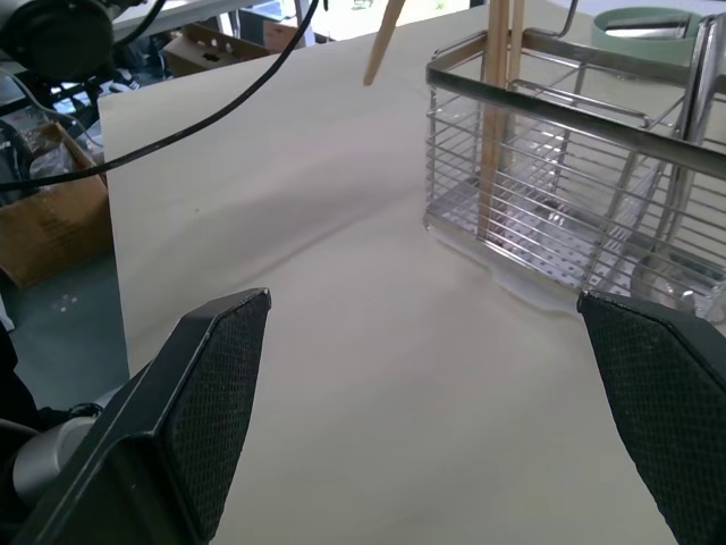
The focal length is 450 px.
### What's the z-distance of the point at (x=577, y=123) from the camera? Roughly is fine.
217 millimetres from the camera.

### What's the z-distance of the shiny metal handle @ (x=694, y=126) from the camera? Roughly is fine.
246 millimetres from the camera.

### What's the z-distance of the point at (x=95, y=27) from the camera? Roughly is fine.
277 millimetres from the camera.

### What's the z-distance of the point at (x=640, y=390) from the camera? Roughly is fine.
78 millimetres from the camera.

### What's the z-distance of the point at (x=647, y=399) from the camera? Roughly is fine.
76 millimetres from the camera.

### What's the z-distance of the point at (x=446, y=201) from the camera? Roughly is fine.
367 millimetres from the camera.

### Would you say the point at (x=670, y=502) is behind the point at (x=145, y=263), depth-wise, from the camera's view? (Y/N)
N

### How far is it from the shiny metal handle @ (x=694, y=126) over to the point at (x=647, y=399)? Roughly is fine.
Just about 242 millimetres.

